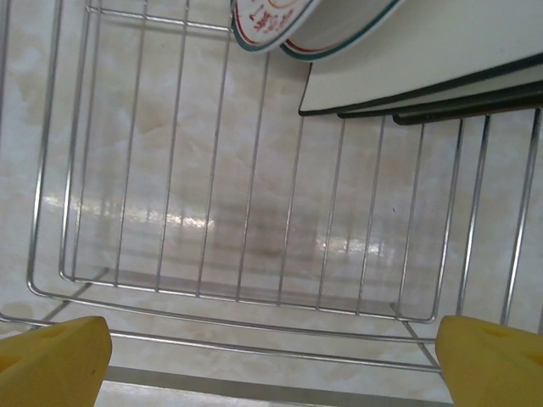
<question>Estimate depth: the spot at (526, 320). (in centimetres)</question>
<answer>About 27.8 centimetres.</answer>
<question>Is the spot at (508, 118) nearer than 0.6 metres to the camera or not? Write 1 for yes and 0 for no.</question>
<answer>1</answer>
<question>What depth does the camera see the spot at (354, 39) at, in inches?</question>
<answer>About 6.3 inches.</answer>
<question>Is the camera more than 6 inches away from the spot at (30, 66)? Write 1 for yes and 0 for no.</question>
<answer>1</answer>
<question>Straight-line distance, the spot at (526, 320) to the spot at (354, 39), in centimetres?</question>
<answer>About 27.5 centimetres.</answer>
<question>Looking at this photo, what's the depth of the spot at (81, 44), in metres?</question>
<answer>About 0.258 metres.</answer>
